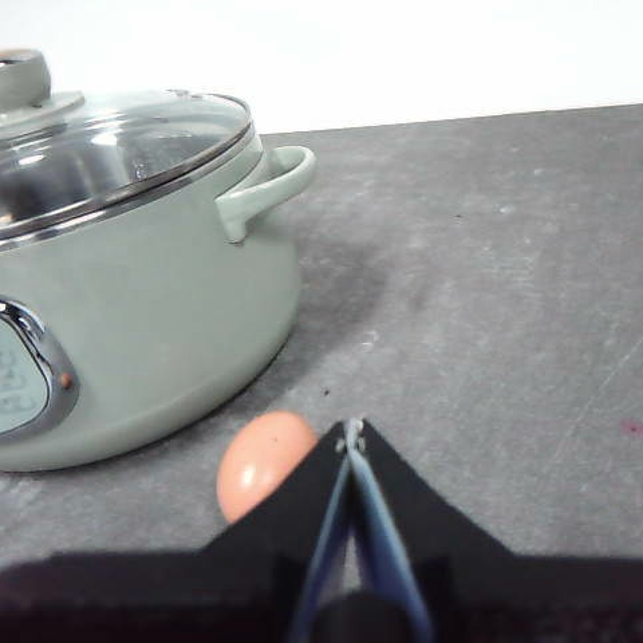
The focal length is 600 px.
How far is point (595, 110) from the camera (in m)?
0.684
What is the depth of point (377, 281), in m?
0.447
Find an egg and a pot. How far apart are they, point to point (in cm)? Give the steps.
Egg: pixel (271, 445), depth ~ 26.3 cm
Pot: pixel (107, 275), depth ~ 26.5 cm
Offset in the image plane ~ 10.3 cm
Depth offset = 26.5 - 26.3 = 0.2 cm
Distance = sqrt(offset in the image plane**2 + depth offset**2) = sqrt(10.3**2 + 0.2**2) = 10.3 cm
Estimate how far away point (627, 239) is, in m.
0.431
